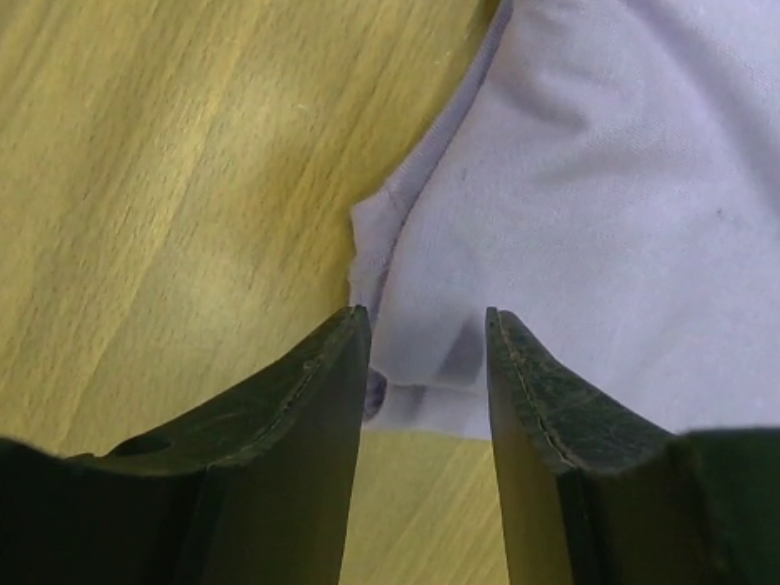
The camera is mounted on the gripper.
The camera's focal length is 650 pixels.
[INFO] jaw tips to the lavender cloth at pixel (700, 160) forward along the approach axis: 3.9 centimetres.
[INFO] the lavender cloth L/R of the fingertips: Right.
